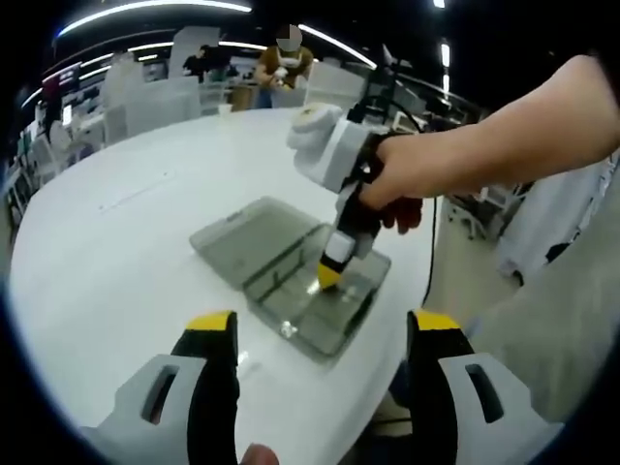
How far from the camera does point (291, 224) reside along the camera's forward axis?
0.323 metres

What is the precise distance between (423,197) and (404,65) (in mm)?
5497

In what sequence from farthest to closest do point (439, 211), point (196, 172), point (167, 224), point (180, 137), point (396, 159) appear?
point (180, 137) > point (439, 211) > point (196, 172) > point (167, 224) > point (396, 159)

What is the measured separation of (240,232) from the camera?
29.3cm

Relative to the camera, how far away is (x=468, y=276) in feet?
4.827

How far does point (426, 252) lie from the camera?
37.5 cm

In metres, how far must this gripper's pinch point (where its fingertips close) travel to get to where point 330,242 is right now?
0.081

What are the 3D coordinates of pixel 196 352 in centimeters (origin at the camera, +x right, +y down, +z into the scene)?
(-5.3, 5.4, 6.4)

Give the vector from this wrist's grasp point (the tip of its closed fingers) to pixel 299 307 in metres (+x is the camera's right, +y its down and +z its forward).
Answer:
(-0.022, 0.052, 0.117)

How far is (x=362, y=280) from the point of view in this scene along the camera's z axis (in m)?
0.293

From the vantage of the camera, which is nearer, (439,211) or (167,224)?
(167,224)

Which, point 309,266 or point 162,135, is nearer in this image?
point 309,266

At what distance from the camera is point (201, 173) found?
17.01 inches

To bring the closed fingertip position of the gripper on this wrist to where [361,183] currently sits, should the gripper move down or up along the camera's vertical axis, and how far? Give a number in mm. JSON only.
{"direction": "up", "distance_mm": 88}

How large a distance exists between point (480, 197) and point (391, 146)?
2.409m

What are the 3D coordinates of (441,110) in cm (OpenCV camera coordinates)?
(291.2, -272.6, 372.4)

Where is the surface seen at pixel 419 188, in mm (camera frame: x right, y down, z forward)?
(78, -29, 145)

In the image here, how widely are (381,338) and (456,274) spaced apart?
1.700 metres

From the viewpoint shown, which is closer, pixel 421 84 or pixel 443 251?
pixel 443 251

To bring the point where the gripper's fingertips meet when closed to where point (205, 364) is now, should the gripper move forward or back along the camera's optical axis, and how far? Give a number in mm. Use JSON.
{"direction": "back", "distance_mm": 67}

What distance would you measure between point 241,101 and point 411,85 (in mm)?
3963

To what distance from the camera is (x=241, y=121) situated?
862mm

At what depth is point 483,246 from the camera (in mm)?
1912

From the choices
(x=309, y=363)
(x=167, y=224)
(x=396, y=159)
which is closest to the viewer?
(x=396, y=159)

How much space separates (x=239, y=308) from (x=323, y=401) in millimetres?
146

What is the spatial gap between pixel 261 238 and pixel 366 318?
18.5cm

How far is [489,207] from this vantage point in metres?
2.080
